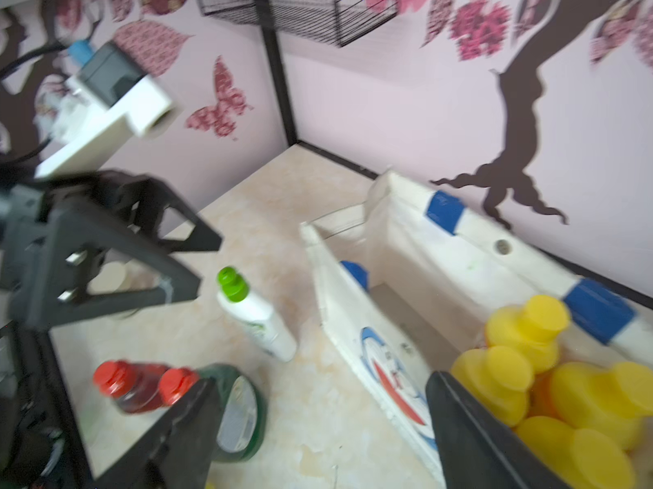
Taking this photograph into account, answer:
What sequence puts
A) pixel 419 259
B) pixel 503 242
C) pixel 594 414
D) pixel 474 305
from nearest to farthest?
pixel 594 414
pixel 503 242
pixel 474 305
pixel 419 259

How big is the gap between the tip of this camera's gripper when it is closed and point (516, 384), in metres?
0.159

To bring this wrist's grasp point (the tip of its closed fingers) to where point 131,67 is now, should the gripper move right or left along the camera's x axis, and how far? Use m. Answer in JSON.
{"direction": "left", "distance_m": 0.121}

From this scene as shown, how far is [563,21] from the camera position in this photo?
1.153 feet

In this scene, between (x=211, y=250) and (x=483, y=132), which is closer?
(x=211, y=250)

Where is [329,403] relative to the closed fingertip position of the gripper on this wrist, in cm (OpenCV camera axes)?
(0.4, 16.9, 31.2)

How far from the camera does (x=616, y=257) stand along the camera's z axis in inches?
18.72

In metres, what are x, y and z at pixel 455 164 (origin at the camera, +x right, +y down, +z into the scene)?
(0.268, -0.157, 0.570)

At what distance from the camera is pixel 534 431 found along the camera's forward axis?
19.6 centimetres

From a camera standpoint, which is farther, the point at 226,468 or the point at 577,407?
the point at 226,468

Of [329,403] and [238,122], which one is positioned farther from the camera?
[238,122]

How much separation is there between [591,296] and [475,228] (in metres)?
0.101

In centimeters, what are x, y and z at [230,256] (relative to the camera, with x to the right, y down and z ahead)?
(-21.2, 2.2, 60.2)

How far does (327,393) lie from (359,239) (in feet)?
0.746

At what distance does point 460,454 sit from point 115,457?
520 mm

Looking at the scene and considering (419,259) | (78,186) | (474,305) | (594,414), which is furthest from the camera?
(419,259)

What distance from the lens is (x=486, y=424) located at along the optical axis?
0.070 metres

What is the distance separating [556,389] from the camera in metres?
0.219

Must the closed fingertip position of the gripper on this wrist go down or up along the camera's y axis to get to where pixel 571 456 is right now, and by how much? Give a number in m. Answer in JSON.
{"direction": "down", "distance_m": 0.067}

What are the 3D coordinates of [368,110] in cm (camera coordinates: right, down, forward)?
(9.8, -29.3, 63.0)

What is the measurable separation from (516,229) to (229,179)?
0.719 metres

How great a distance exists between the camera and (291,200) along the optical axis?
0.685m

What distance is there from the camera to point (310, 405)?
1.345 feet

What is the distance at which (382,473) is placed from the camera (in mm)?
356

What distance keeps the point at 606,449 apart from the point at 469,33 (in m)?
0.497

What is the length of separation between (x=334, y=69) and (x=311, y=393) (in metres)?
0.625

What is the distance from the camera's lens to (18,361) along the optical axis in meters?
0.500
